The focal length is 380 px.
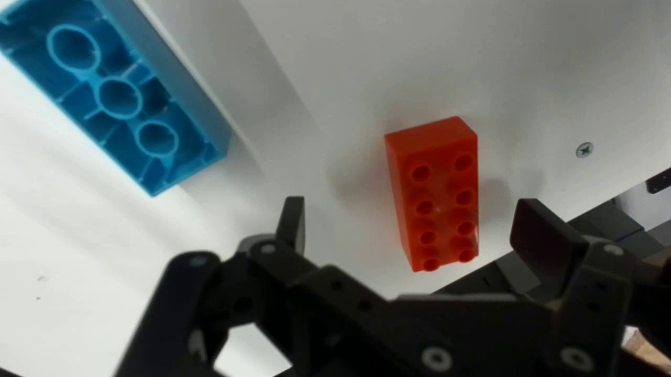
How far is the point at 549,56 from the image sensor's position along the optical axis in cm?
15.6

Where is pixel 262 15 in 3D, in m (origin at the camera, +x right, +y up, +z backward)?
(-0.026, 0.063, -0.137)

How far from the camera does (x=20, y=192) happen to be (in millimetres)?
162

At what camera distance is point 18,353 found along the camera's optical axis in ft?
0.691

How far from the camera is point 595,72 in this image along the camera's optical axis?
0.161 meters

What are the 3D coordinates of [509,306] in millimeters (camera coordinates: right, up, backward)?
(42, -28, -93)

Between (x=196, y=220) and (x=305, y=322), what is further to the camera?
(x=196, y=220)

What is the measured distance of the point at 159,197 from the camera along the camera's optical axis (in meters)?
0.170

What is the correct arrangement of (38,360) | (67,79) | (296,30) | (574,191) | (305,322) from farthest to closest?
(38,360), (574,191), (296,30), (67,79), (305,322)

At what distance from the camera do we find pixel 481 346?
8.1cm

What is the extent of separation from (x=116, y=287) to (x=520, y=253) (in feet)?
0.623

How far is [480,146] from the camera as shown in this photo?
17.3 cm

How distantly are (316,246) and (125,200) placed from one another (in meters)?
0.089

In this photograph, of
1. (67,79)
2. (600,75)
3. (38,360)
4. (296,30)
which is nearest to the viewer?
(67,79)

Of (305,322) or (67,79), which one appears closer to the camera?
(305,322)

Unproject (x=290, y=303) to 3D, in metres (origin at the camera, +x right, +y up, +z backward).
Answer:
(-0.012, -0.028, -0.096)

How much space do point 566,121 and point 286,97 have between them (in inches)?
4.88

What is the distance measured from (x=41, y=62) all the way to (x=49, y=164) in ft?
0.185

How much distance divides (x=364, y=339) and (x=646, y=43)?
171mm

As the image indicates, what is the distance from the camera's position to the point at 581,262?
10.6cm

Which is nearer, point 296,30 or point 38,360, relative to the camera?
point 296,30

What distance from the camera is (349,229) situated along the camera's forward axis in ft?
0.621

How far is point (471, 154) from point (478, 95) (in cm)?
3.1
